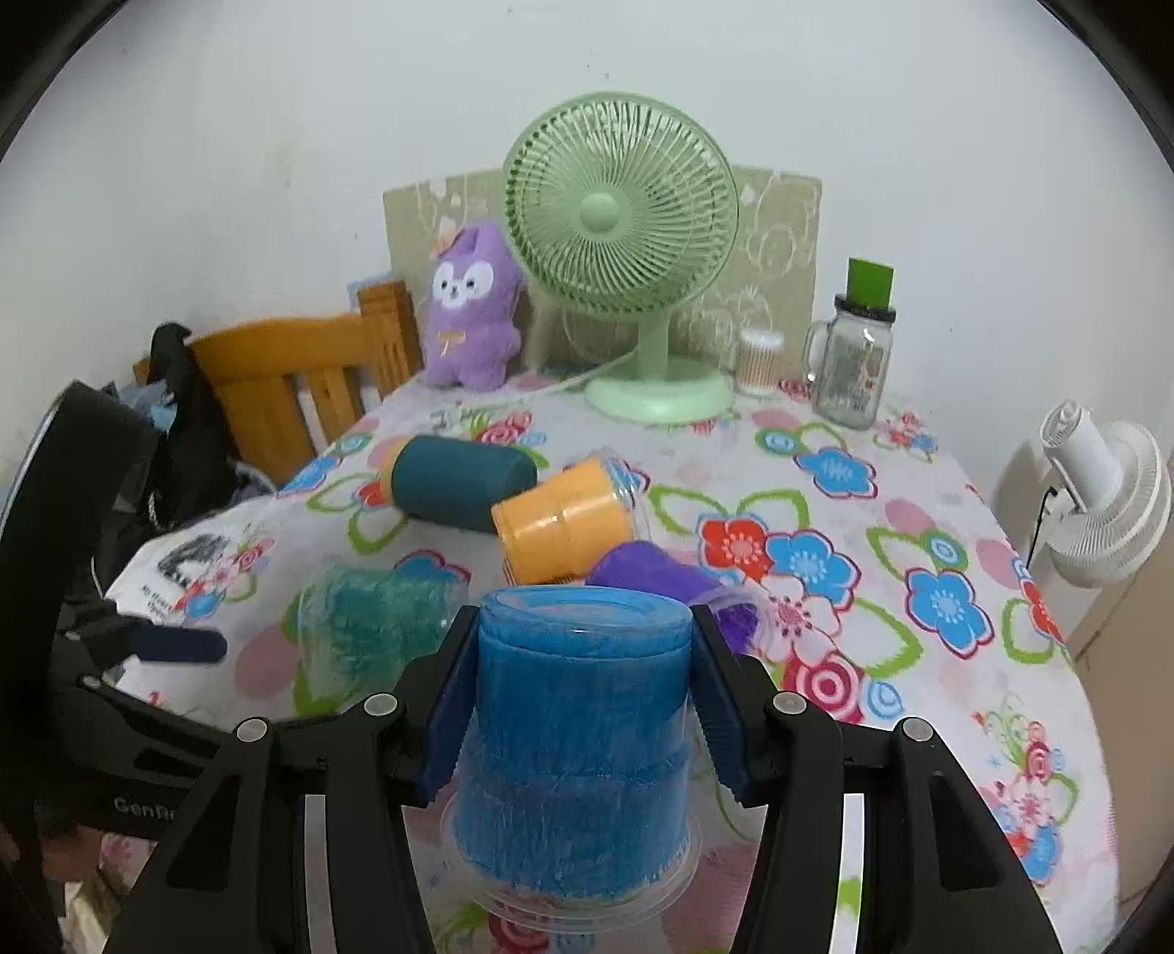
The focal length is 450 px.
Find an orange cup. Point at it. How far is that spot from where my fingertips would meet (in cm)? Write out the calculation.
Where the fingertips would meet: at (587, 626), depth ≈ 12.9 cm
Orange cup: at (556, 528), depth ≈ 25.4 cm
Forward = object depth − fingertip depth = 25.4 − 12.9 = 12.5 cm
Right of the fingertips ≈ -1.6 cm
Down from the fingertips ≈ -2.2 cm
Distance = √(forward² + right² + down²) = √(12.5² + (-1.6)² + (-2.2)²) = 12.8 cm
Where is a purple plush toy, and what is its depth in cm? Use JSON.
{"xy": [470, 339], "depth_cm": 51.7}
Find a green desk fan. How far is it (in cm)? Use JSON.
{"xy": [621, 197], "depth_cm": 29.8}
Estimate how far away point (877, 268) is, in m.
0.34
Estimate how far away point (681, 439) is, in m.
0.43
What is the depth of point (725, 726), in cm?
7.6
